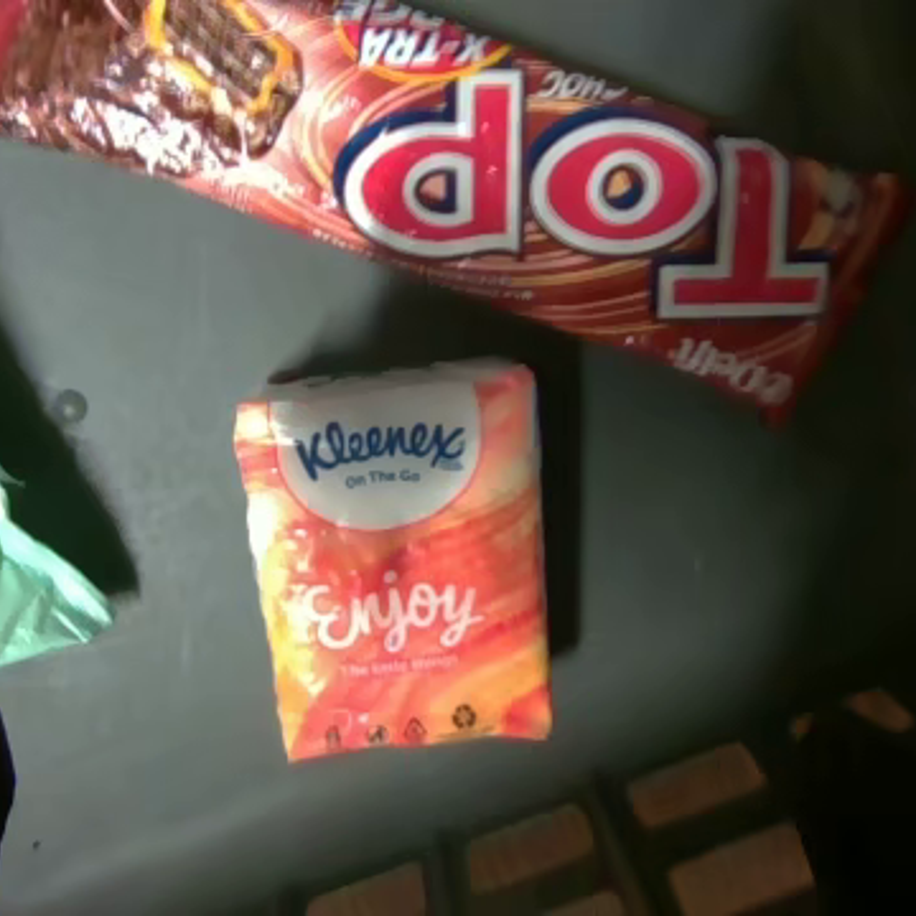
The side offset from the fingertips to the packet near x=385, y=461 works out to 0.1 cm left.
Relative to the camera, the packet near x=385, y=461 sits at a depth of 14.4 cm.
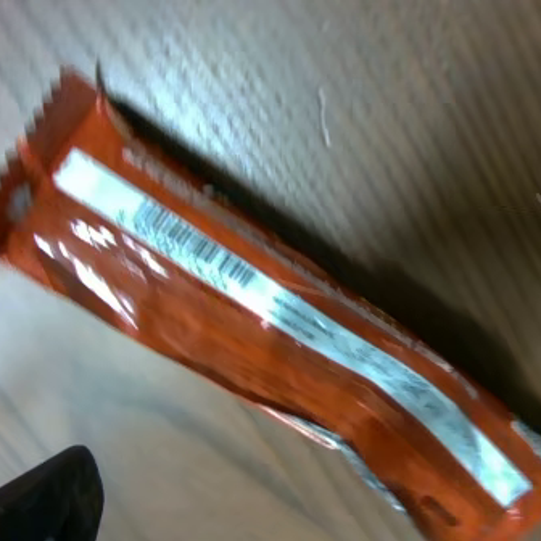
The side offset from the fingertips to the barcode near x=168, y=232 works out to 4.4 cm left.
Relative to the camera, the orange snack packet near x=100, y=218 sits at a depth of 12.6 cm.
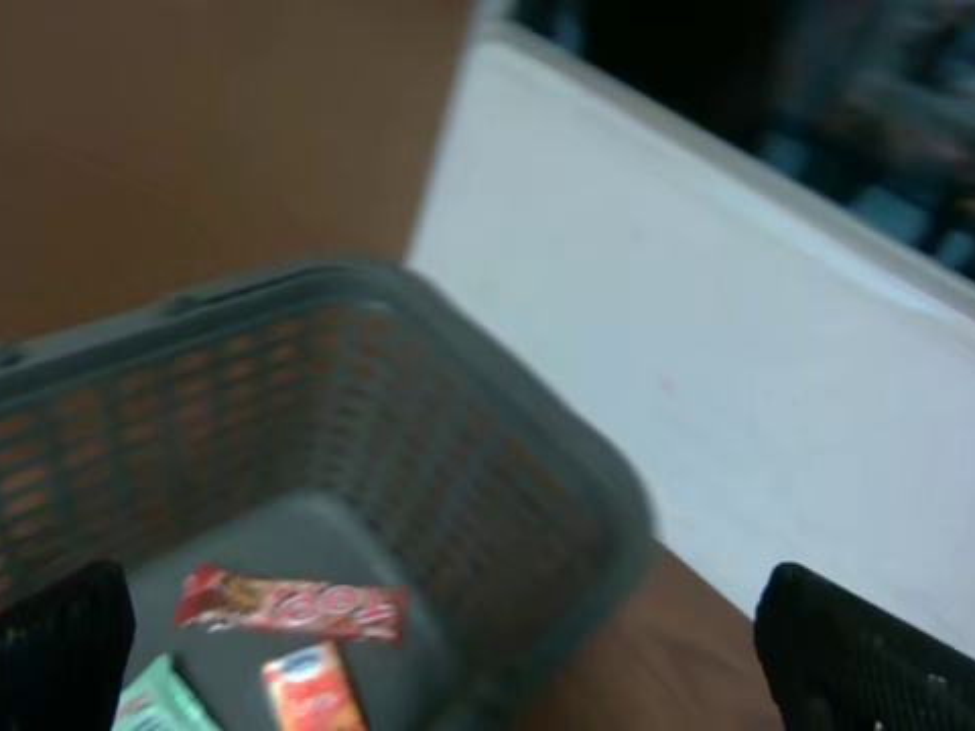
The side offset from the fingertips to the orange carton near x=305, y=673 works out to 9.8 cm left.
Relative to the camera, the orange carton near x=305, y=673 sits at a depth of 47.8 cm.
